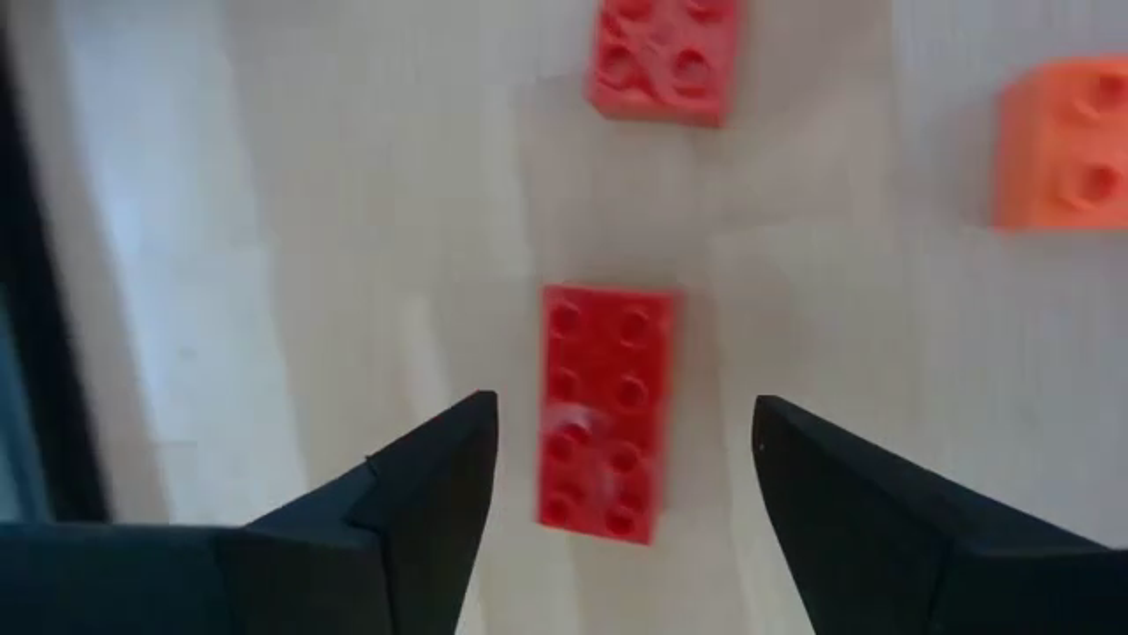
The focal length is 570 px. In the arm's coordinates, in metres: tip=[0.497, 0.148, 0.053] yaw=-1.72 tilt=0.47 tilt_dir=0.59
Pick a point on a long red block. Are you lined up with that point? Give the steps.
Long red block: pixel (605, 410)
Going straight down, the gripper lands at: (647, 404)
Error right in the picture ≈ -0.010 m
Error up in the picture ≈ -0.001 m
Picture right, in the arm's axes = (cos(yaw), sin(yaw)) = (cos(-1.72), sin(-1.72)) = (-0.149, -0.989)
Picture up, in the arm's axes = (-sin(yaw), cos(yaw)) = (0.989, -0.149)
Move = error right × picture right + error up × picture up = -0.010 × (-0.149, -0.989) + (-0.001) × (0.989, -0.149) = (0.001, 0.010) m
Target = tip + move = (0.497, 0.148) + (0.001, 0.010) = (0.498, 0.158) m
Length of the move = √(0.001² + 0.010²) = 0.010 m
Lined up (within 0.02 m)? 0.010 < 0.02, so yes
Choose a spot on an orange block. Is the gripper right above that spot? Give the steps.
Orange block: pixel (1063, 143)
Going straight down, the gripper lands at: (647, 404)
Error right in the picture ≈ 0.080 m
Error up in the picture ≈ 0.052 m
Picture right, in the arm's axes = (cos(yaw), sin(yaw)) = (cos(-1.72), sin(-1.72)) = (-0.149, -0.989)
Picture up, in the arm's axes = (-sin(yaw), cos(yaw)) = (0.989, -0.149)
Move = error right × picture right + error up × picture up = 0.080 × (-0.149, -0.989) + 0.052 × (0.989, -0.149) = (0.040, -0.087) m
Target = tip + move = (0.497, 0.148) + (0.040, -0.087) = (0.537, 0.061) m
Length of the move = √(0.040² + (-0.087)²) = 0.096 m
Lined up (within 0.02 m)? 0.096 ≥ 0.02, so no
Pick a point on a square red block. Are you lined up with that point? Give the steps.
Square red block: pixel (665, 57)
Going straight down, the gripper lands at: (647, 404)
Error right in the picture ≈ 0.006 m
Error up in the picture ≈ 0.078 m
Picture right, in the arm's axes = (cos(yaw), sin(yaw)) = (cos(-1.72), sin(-1.72)) = (-0.149, -0.989)
Picture up, in the arm's axes = (-sin(yaw), cos(yaw)) = (0.989, -0.149)
Move = error right × picture right + error up × picture up = 0.006 × (-0.149, -0.989) + 0.078 × (0.989, -0.149) = (0.076, -0.018) m
Target = tip + move = (0.497, 0.148) + (0.076, -0.018) = (0.573, 0.130) m
Length of the move = √(0.076² + (-0.018)²) = 0.078 m
Lined up (within 0.02 m)? 0.078 ≥ 0.02, so no
